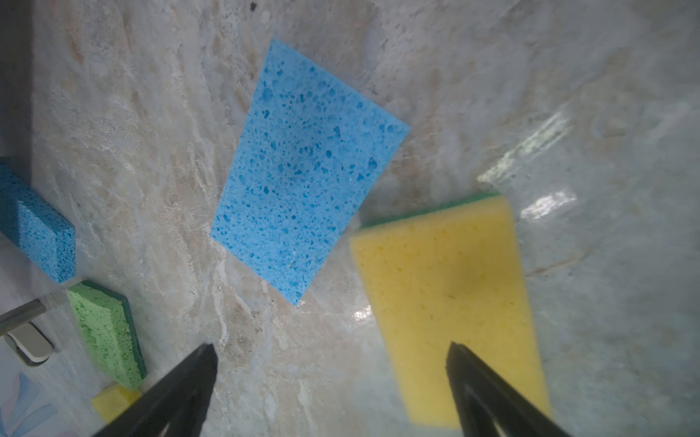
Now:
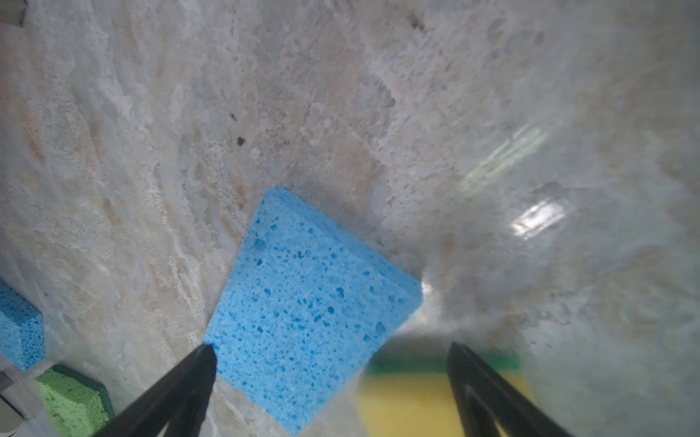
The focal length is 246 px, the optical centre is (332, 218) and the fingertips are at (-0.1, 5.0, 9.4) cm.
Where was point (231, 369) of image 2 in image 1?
[240, 242]
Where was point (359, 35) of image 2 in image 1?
out of view
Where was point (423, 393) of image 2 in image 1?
[410, 223]
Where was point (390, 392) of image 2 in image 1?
[381, 229]
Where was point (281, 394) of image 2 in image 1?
[284, 261]
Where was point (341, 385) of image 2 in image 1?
[337, 237]
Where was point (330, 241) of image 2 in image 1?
[328, 77]
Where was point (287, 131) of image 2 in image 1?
out of view
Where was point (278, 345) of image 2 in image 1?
[282, 204]
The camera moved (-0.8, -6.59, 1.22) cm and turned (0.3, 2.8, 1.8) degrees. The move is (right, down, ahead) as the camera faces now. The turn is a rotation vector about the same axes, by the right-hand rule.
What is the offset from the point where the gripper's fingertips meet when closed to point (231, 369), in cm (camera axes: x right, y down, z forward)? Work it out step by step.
In image 1: (240, 242)
Lens distortion: small
Corrected for the turn = (240, 242) rotated by (-0.3, -2.8, -1.8) degrees = (227, 247)
Parallax in y = 247 - 369 = -122 px
Pixels from centre = 247 - 218 = 29 px
Depth = (focal length × move down - pixels from centre × move ahead) / parallax = (246 × (-6.59) - 29 × 1.22) / (-122) = (-1621.14 - 35.38) / (-122) = -1656.52 / (-122) = 13.6 cm
Right of the camera ≈ -5.5 cm
Down from the camera ≈ 7.8 cm
Offset = (right, down, depth) - fingertips = (-5.5, 7.8, 13.6) - (-0.1, 5.0, 9.4) = (-5.4, 2.8, 4.2) cm
Would closing now pinch that exact spot? no
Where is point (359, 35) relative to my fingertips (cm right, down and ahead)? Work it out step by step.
In image 1: out of view, so can't triangulate
Estimated depth ≈ 8.4 cm
Right of the camera ≈ 0.9 cm
Down from the camera ≈ -5.9 cm
Offset = (right, down, depth) - fingertips = (0.9, -5.9, 8.4) - (-0.1, 5.0, 9.4) = (1.0, -10.9, -1.0) cm
Would closing now pinch that exact spot? no
